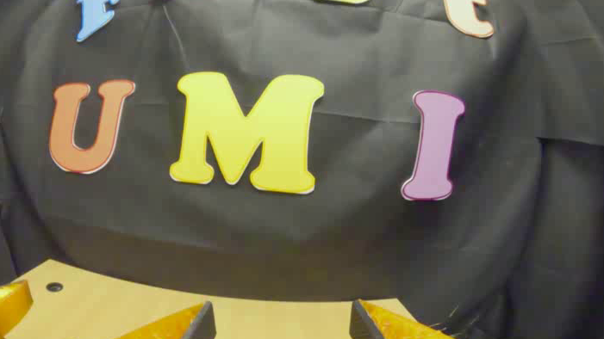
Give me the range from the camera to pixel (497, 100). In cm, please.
63.1 cm or so.
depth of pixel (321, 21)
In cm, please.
Roughly 60.2 cm.
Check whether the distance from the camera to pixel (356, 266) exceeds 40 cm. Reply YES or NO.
YES
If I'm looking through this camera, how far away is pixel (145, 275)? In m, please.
Estimated at 0.586 m.
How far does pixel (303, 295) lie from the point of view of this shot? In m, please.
Depth: 0.632 m.
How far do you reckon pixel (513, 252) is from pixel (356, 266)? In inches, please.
Best guess: 21.8 in.
